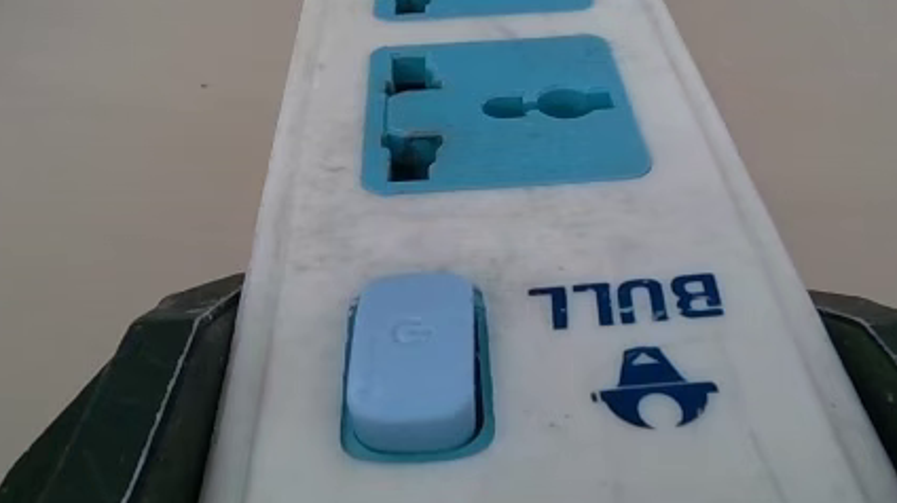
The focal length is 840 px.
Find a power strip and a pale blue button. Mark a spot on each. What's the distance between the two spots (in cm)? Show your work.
Power strip: pixel (542, 413), depth ≈ 7.0 cm
Pale blue button: pixel (409, 366), depth ≈ 6.9 cm
Gap in the image plane ≈ 1.2 cm
Depth gap = 7.0 − 6.9 = 0.1 cm
Total distance = √(gap in the image plane² + depth gap²) = √(1.2² + 0.1²) = 1.2 cm
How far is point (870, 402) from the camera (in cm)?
7.2
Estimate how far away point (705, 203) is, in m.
0.088
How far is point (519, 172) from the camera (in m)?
0.095
